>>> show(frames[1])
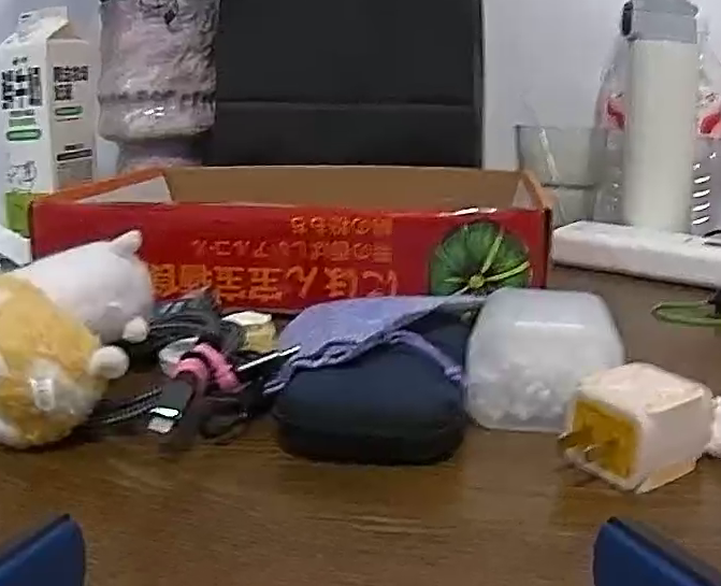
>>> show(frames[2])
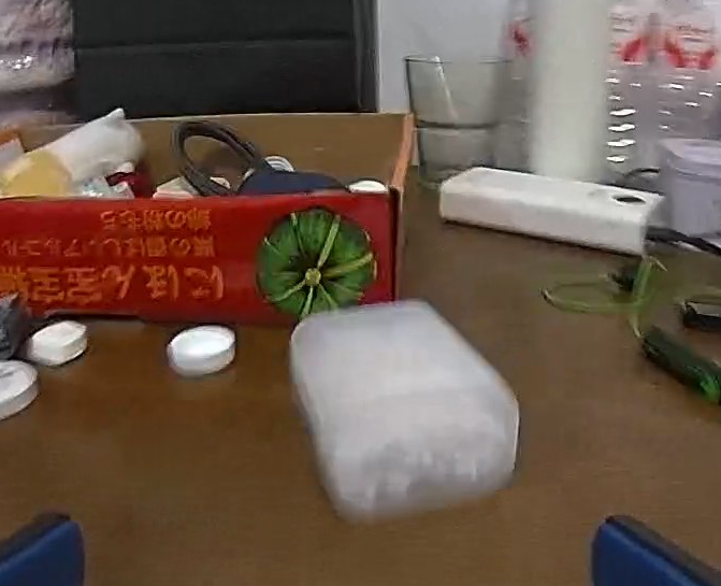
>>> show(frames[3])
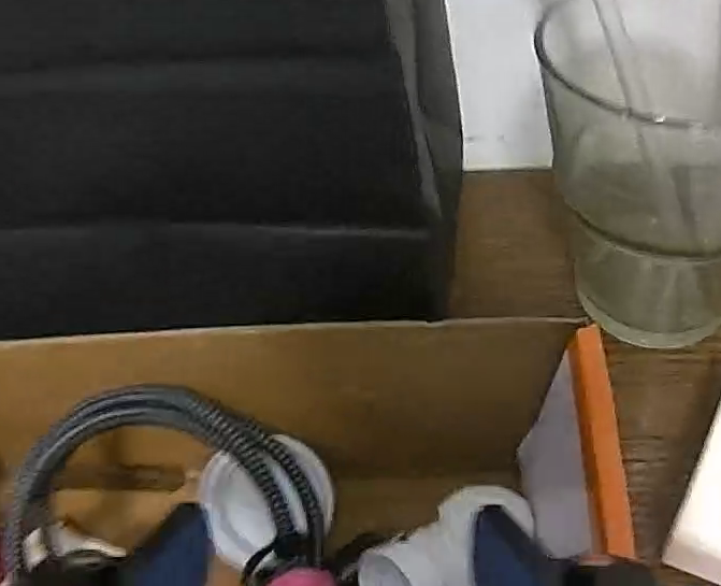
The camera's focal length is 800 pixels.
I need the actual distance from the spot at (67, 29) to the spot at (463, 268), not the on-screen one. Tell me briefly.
Roughly 17.6 cm.
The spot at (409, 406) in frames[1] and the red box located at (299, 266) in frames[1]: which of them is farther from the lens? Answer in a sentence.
My answer is the red box located at (299, 266) in frames[1].
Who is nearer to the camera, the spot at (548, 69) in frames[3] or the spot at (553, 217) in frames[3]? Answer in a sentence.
Pretty sure it's the spot at (548, 69) in frames[3].
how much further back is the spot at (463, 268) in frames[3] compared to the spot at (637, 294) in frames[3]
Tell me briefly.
Roughly 6.7 cm farther from the camera.
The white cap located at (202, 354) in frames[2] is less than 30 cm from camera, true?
No.
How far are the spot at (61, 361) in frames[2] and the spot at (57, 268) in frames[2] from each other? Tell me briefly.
Straight line: 5.6 cm.
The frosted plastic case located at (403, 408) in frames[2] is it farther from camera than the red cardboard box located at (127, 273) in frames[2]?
No.
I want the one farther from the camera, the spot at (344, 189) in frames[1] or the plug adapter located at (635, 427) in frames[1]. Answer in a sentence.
My answer is the spot at (344, 189) in frames[1].
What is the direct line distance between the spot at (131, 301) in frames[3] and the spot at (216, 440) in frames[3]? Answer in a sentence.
It's about 8.6 cm.
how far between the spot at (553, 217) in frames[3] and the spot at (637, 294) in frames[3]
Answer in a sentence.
It comes to 8.6 cm.
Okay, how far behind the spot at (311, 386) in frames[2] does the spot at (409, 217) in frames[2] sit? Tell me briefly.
28.6 cm, approximately.
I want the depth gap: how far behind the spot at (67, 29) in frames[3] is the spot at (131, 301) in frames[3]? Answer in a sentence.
The spot at (131, 301) in frames[3] is farther by 8.2 cm.
